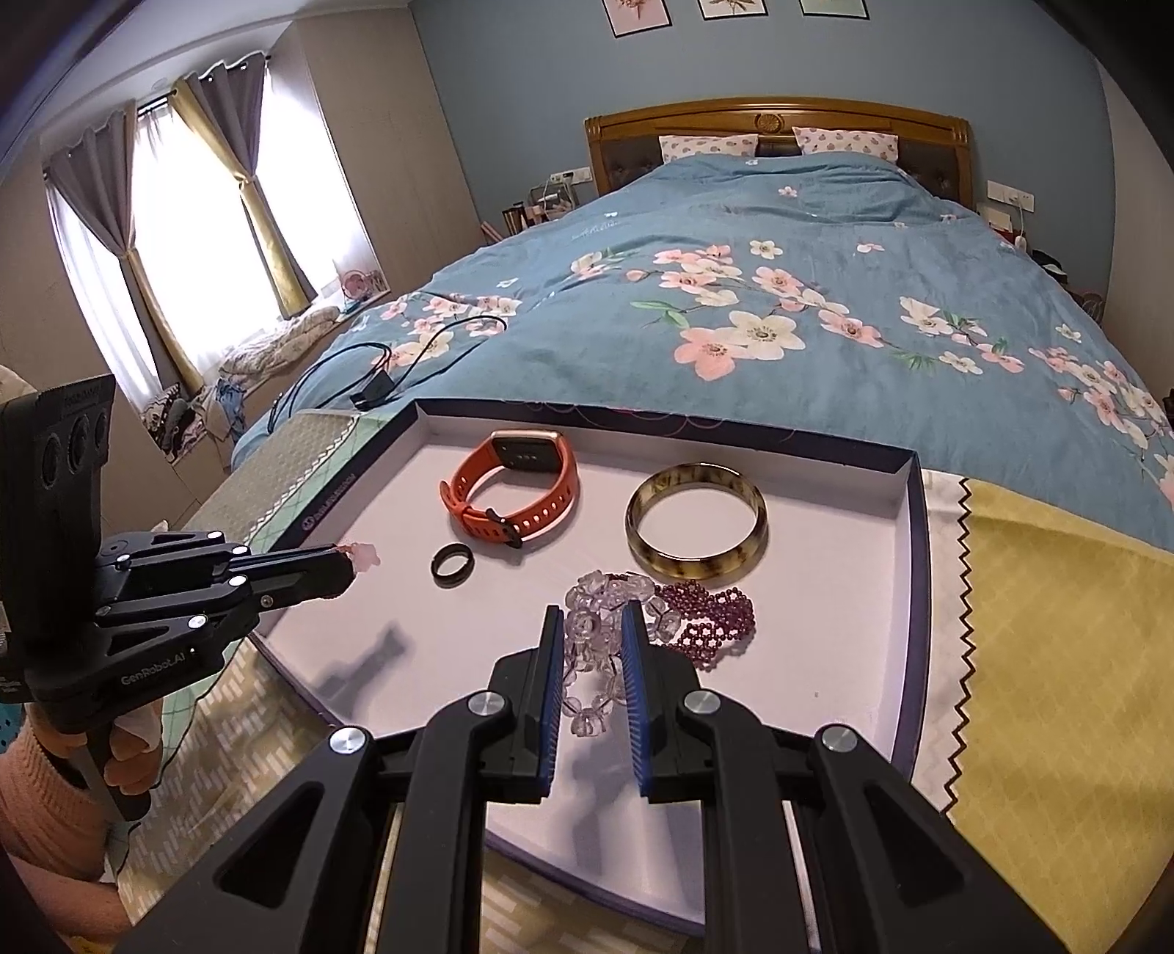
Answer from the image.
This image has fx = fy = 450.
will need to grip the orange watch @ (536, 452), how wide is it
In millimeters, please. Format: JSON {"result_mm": 66}
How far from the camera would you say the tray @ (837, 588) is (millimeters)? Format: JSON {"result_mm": 158}
